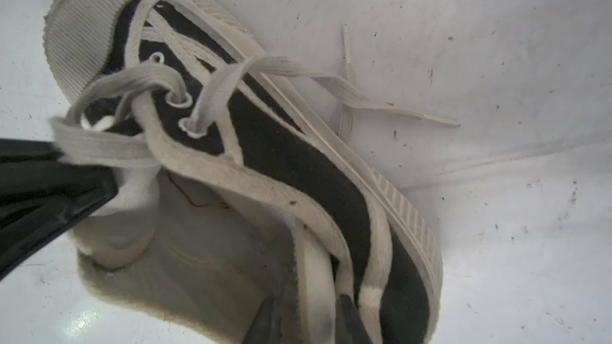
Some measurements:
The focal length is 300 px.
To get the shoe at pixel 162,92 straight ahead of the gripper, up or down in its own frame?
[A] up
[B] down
A
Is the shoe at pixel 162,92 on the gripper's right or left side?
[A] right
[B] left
B
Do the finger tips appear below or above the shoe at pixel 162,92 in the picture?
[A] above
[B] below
B
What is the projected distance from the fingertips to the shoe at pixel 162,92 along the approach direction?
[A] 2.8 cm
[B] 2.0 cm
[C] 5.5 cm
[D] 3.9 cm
D
